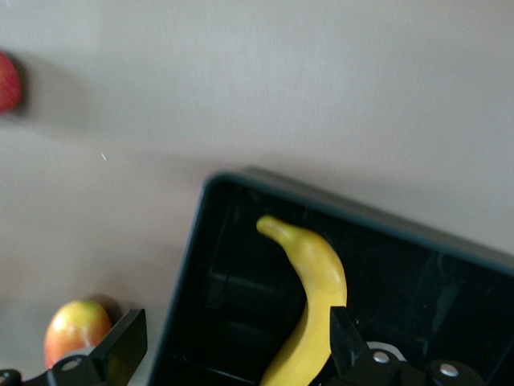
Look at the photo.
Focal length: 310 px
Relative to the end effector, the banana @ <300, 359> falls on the right.
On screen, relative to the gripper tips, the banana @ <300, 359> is lower.
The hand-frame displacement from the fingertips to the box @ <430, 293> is 17.1cm right, 3.9cm down and 12.2cm forward.
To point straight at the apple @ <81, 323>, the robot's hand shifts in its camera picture down.
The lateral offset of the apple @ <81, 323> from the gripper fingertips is 15.2cm left.
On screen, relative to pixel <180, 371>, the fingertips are higher.
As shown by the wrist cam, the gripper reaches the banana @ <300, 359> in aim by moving down.
